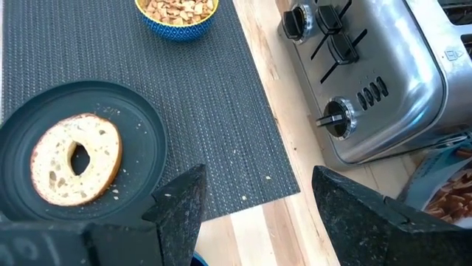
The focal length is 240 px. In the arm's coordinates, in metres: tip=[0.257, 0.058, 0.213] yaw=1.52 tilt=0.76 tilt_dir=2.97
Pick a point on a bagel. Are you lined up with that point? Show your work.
Bagel: pixel (66, 188)
Spot straight below the gripper: (229, 214)
Offset right in the picture ≈ -0.184 m
Offset up in the picture ≈ 0.022 m
Picture right, in the arm's axes = (cos(yaw), sin(yaw)) = (cos(1.52), sin(1.52)) = (0.051, 0.999)
Picture up, in the arm's axes = (-sin(yaw), cos(yaw)) = (-0.999, 0.051)
Move = offset right × picture right + offset up × picture up = -0.184 × (0.051, 0.999) + 0.022 × (-0.999, 0.051) = (-0.031, -0.183) m
New position = tip + move = (0.257, 0.058) + (-0.031, -0.183) = (0.226, -0.125) m
Distance to move = √((-0.031)² + (-0.183)²) = 0.186 m
Lined up (within 0.02 m)? 0.186 ≥ 0.02, so no
